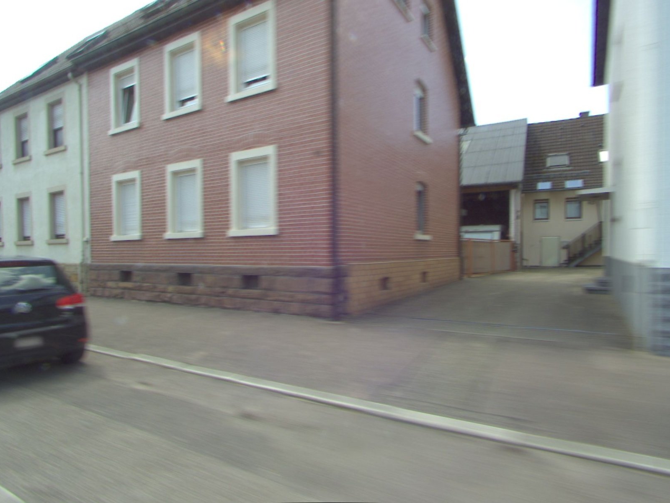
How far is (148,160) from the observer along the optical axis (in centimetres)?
1114

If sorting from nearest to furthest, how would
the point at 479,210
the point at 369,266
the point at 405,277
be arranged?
the point at 369,266
the point at 405,277
the point at 479,210

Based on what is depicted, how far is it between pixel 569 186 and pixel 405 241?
61.0 feet

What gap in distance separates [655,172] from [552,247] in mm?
22263

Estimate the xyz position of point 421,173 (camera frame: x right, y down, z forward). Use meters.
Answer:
(2.62, -2.27, 12.59)

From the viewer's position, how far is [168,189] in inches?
420

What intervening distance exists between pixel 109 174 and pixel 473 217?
22.4 meters

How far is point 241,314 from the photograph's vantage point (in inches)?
349

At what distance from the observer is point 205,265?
32.5 ft

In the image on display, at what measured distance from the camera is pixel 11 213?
1574cm

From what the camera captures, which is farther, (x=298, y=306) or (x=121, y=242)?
(x=121, y=242)

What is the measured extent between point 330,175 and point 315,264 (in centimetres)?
172

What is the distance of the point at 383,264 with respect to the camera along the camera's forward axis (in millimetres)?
10024

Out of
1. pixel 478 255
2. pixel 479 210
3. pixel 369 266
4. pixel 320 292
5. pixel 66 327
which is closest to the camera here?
pixel 66 327

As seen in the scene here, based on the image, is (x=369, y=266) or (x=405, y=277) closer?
(x=369, y=266)

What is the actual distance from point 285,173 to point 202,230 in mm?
2819

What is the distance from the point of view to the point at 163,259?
10.8 meters

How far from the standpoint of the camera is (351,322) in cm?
802

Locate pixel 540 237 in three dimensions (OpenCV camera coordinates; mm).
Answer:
(12857, -846, 26045)

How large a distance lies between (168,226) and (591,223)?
951 inches

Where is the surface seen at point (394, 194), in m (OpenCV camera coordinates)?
(1.55, -1.44, 10.85)

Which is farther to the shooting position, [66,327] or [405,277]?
[405,277]

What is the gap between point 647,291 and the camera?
558 centimetres
